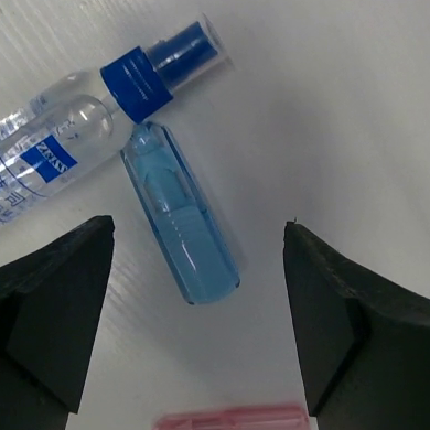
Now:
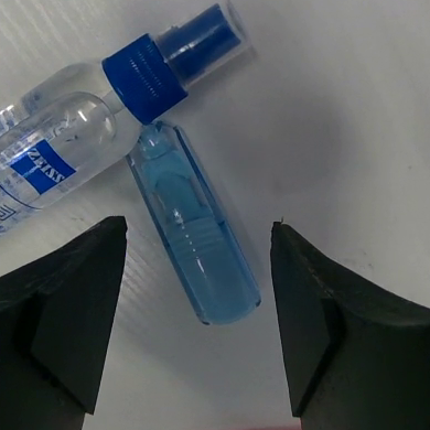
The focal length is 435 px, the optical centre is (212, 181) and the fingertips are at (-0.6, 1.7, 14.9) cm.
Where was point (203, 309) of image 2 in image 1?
[188, 290]
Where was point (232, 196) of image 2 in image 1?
[213, 189]
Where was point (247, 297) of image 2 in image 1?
[228, 278]
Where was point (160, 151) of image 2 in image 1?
[149, 148]
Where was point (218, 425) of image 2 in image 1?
[207, 402]
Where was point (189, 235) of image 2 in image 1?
[175, 222]
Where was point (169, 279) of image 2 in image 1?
[158, 262]
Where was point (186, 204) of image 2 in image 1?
[173, 194]
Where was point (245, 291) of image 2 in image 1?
[226, 273]
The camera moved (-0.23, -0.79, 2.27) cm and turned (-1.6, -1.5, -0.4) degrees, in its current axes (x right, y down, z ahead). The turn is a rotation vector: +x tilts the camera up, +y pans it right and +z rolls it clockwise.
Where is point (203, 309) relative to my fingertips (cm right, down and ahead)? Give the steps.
Same point in image 1: (188, 290)
Lens distortion: small
With the camera's turn undone = (188, 290) rotated by (1.6, 1.5, 0.4) degrees = (199, 277)
Disparity in y = 277 - 309 = -32 px
Pixels from centre = 277 - 181 = 96 px
Depth = (focal length · move down - pixels from centre · move ahead) / disparity = (435 · (-0.79) - 96 · 2.27) / (-32) = (-343.65 - 217.92) / (-32) = -561.57 / (-32) = 17.5 cm
Right of the camera = (x - centre x) · depth / focal length = (203 - 212) · 17.5 / 435 = -0.4 cm
Down from the camera = (y - centre y) · depth / focal length = (309 - 181) · 17.5 / 435 = 5.1 cm
From the fingertips = (right, down, depth) - fingertips = (-0.4, 5.1, 17.5) - (-0.6, 1.7, 14.9) = (0.2, 3.4, 2.6) cm
Is that point where the fingertips would close? no
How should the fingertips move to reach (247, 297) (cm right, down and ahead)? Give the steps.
Same point in image 1: (228, 278)
Lens distortion: small
With the camera's turn undone = (228, 278) rotated by (1.6, 1.5, 0.4) degrees = (239, 266)
Disparity in y = 266 - 297 = -31 px
Pixels from centre = 266 - 181 = 85 px
Depth = (focal length · move down - pixels from centre · move ahead) / disparity = (435 · (-0.79) - 85 · 2.27) / (-31) = (-343.65 - 192.95) / (-31) = -536.6 / (-31) = 17.3 cm
Right of the camera = (x - centre x) · depth / focal length = (247 - 212) · 17.3 / 435 = 1.4 cm
Down from the camera = (y - centre y) · depth / focal length = (297 - 181) · 17.3 / 435 = 4.6 cm
From the fingertips = (right, down, depth) - fingertips = (1.4, 4.6, 17.3) - (-0.6, 1.7, 14.9) = (2.0, 2.9, 2.4) cm
Is that point where the fingertips would close? no
